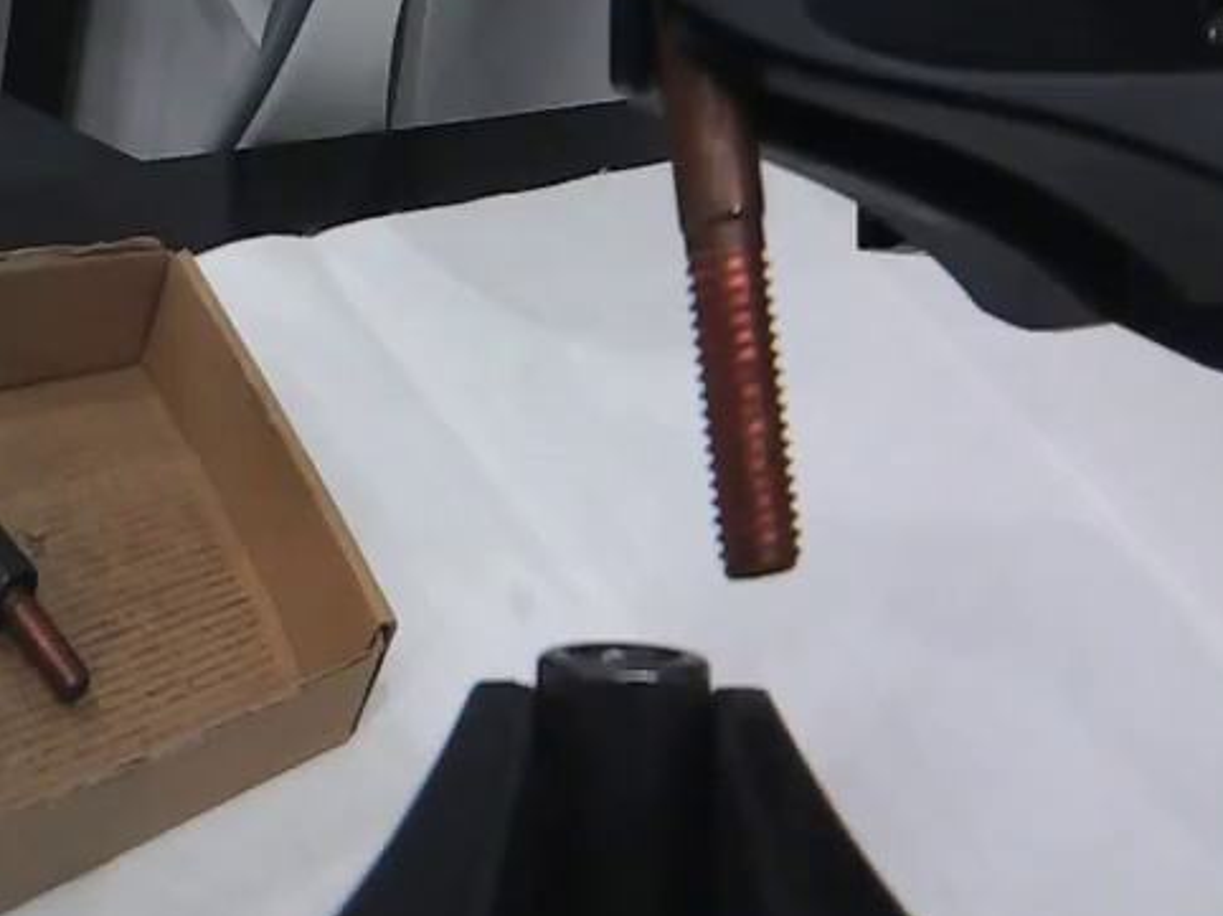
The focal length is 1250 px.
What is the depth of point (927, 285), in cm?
67.4
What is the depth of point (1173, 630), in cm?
55.4
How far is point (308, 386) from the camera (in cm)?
46.7
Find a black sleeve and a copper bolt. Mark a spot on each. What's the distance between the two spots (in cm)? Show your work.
Black sleeve: pixel (625, 671), depth ≈ 10.4 cm
Copper bolt: pixel (737, 402), depth ≈ 12.4 cm
Difference in the image plane ≈ 2.5 cm
Depth difference = 12.4 - 10.4 = 2.0 cm
Total distance = √(difference in the image plane² + depth difference²) = √(2.5² + 2.0²) = 3.2 cm
